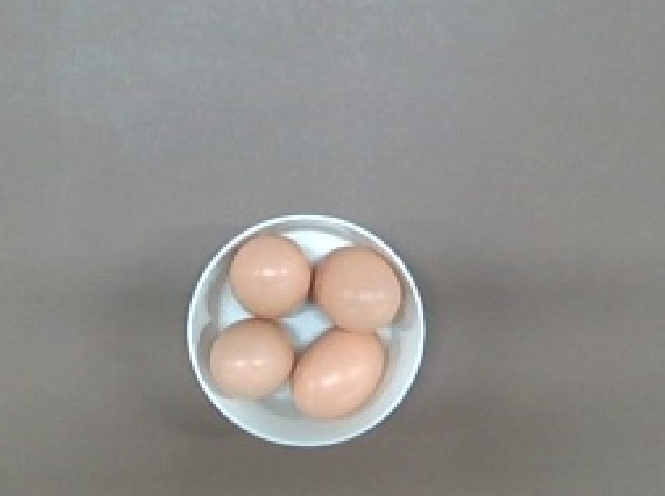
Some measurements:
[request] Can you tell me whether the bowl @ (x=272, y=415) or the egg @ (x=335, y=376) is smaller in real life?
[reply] The egg.
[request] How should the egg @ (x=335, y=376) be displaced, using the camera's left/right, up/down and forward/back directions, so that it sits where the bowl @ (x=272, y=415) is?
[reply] Left 3.2 cm / down 2.2 cm / forward 1.6 cm.
